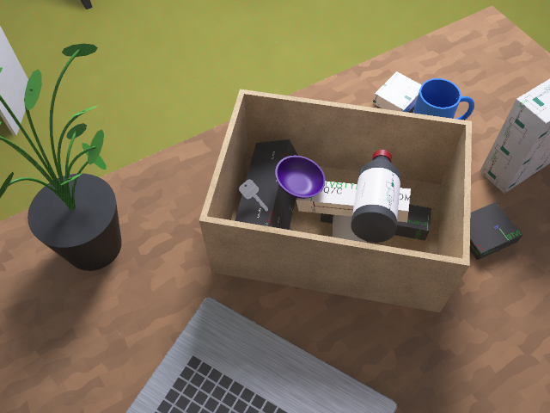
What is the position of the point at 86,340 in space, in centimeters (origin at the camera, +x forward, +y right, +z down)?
(89.2, -29.8, 21.1)

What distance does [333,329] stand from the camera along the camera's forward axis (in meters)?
0.898

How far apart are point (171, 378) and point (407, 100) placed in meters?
0.681

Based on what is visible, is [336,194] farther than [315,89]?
No

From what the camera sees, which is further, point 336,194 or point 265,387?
point 336,194

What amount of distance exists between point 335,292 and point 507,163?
378mm

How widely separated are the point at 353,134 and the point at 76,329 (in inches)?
21.97

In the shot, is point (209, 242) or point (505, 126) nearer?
point (209, 242)

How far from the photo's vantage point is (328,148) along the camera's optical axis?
1016 millimetres

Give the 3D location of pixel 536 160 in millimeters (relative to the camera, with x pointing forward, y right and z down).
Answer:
(993, 460, -81)

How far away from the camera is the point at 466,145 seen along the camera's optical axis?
2.875ft

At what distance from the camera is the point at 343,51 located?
2538 millimetres

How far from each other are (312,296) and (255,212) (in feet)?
0.547

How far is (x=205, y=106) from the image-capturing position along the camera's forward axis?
7.779ft

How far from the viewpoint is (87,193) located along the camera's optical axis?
0.894 metres

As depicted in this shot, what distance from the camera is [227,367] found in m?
0.855

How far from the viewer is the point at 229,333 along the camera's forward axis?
0.884 meters
